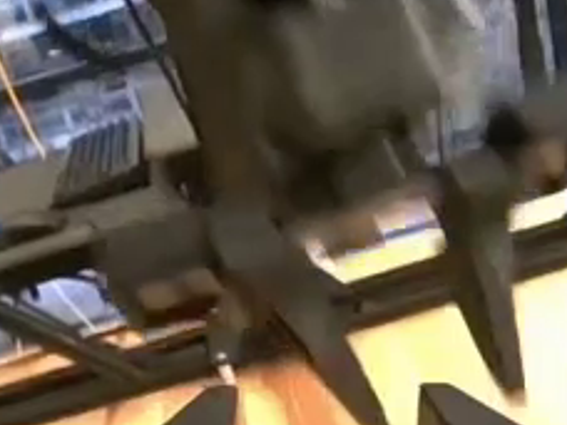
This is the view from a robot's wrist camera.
Taking depth into account, point 85,118 and point 501,366 are 3527 millimeters apart.
Taking depth into account, point 319,115 and point 284,210 are 35 millimeters apart.
Taking depth into account, point 553,88 and point 123,90 are 3459 millimeters apart.
Ranking point 501,366 and point 46,70 by depth, the farther comes out as point 46,70.
In this image, the depth of point 553,88 is roughly 312 millimeters.
